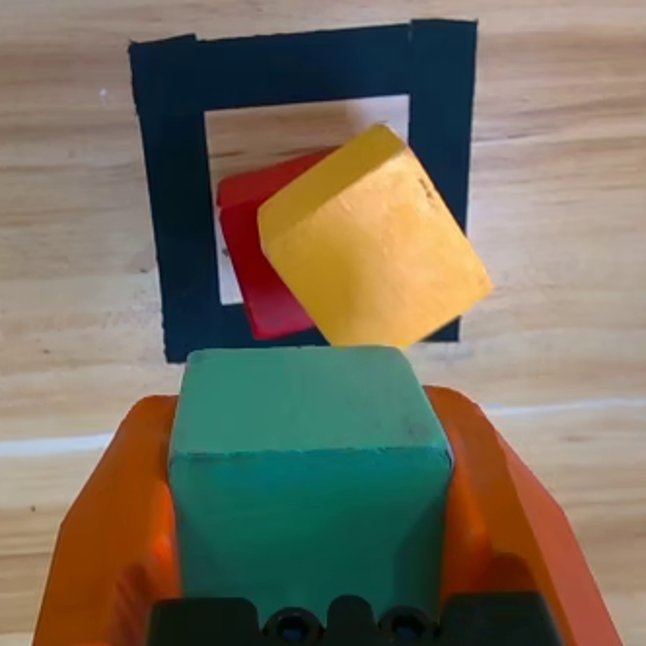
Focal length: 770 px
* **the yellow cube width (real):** 3.8 cm
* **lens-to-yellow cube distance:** 16.9 cm
